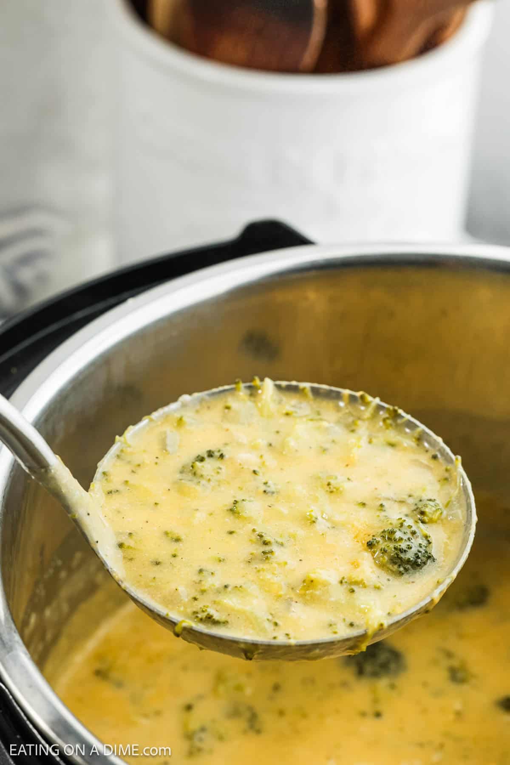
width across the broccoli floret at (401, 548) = 1.6 centimeters.
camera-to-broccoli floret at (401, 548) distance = 40.1 centimeters.
